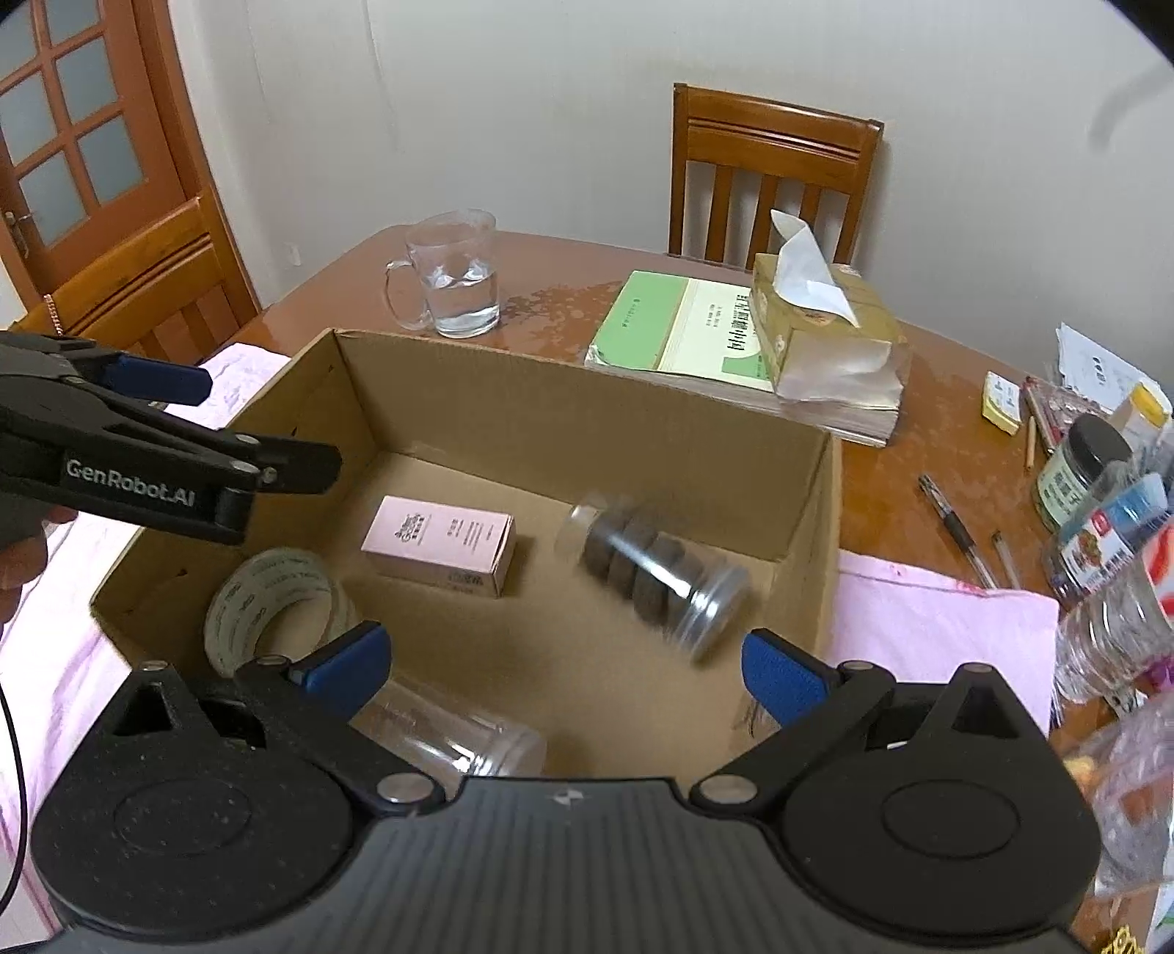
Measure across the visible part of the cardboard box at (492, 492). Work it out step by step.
True span ≈ 17.0 cm
Opposite edges: (441, 687), (529, 357)
Apparent span = sqrt((529 - 441)^2 + (687 - 357)^2) = 342 px
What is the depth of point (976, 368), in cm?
41.4
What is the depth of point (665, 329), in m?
0.411
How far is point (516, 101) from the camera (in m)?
0.930
